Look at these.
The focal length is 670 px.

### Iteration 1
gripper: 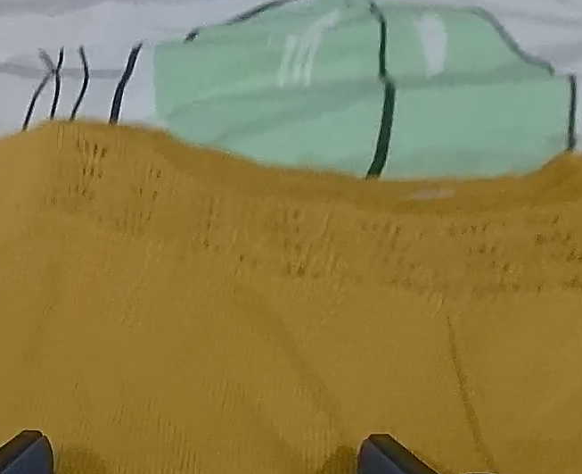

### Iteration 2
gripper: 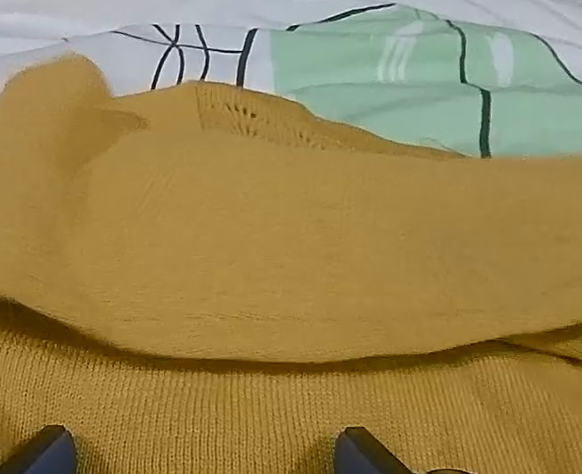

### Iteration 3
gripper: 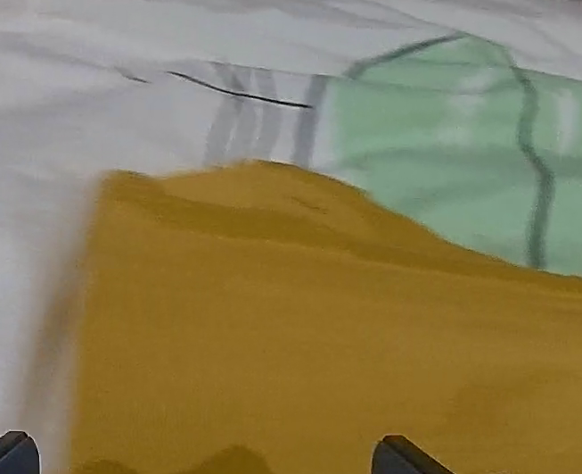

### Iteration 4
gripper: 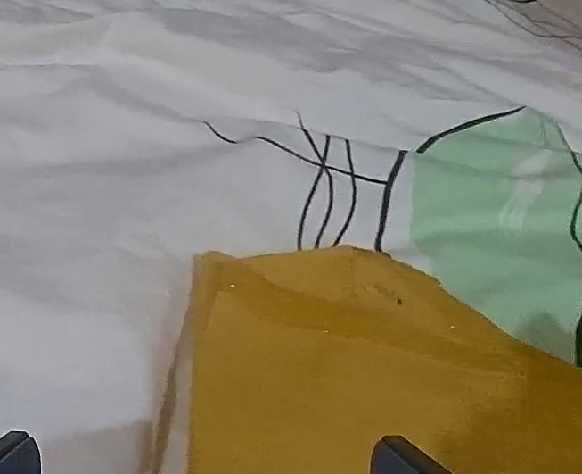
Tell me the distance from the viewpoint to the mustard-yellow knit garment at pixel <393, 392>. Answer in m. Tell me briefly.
About 0.259 m.

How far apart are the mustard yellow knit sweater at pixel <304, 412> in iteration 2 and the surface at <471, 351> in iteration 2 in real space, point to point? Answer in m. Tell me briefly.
Roughly 0.053 m.

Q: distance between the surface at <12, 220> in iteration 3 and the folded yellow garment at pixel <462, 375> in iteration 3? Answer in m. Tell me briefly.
Estimated: 0.178 m.

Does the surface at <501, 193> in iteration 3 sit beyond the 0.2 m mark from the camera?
yep

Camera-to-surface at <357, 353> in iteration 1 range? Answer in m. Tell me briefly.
0.180 m, roughly.

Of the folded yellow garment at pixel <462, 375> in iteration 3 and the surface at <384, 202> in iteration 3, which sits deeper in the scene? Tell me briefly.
The surface at <384, 202> in iteration 3, I'd say.

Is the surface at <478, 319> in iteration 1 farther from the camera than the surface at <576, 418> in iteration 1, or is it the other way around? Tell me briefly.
I'd go with the surface at <478, 319> in iteration 1.

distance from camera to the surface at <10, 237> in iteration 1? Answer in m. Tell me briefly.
It's roughly 0.209 m from the lens.

